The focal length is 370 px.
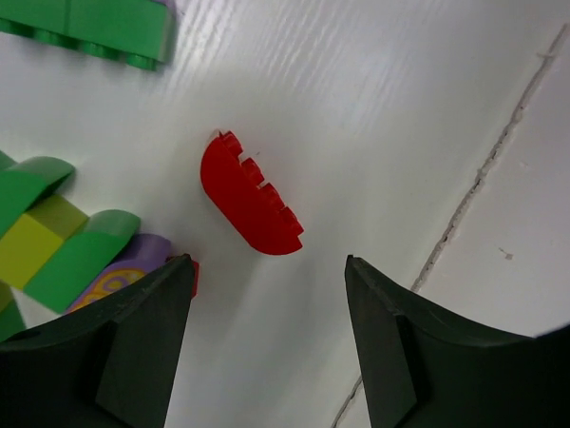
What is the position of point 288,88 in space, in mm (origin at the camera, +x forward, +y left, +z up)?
(179, -2, 60)

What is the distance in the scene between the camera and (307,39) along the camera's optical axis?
0.567ft

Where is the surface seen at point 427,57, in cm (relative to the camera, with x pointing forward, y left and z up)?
(18.4, -7.0, 7.8)

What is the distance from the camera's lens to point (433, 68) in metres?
0.187

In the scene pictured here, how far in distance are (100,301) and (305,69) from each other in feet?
0.443

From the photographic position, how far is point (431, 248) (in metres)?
0.219

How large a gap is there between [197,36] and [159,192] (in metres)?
0.075

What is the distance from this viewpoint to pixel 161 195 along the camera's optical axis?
18.6 cm

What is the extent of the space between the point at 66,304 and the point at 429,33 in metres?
0.211

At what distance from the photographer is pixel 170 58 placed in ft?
0.547

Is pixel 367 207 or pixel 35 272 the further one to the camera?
pixel 367 207

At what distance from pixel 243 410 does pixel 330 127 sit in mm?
183

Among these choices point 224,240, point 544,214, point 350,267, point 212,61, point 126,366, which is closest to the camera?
point 126,366

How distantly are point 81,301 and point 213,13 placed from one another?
0.458 ft

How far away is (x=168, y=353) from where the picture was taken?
11.8 centimetres

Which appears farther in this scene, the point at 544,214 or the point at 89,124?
the point at 544,214

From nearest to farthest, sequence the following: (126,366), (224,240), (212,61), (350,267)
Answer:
1. (126,366)
2. (350,267)
3. (212,61)
4. (224,240)

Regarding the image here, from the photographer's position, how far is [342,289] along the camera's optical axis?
0.219 m

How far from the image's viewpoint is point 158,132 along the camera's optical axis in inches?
6.93

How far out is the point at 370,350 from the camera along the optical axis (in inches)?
4.25

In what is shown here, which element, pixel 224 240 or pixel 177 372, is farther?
pixel 177 372

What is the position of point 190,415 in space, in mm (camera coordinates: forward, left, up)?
(231, 60, -126)

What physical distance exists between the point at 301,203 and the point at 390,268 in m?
0.069
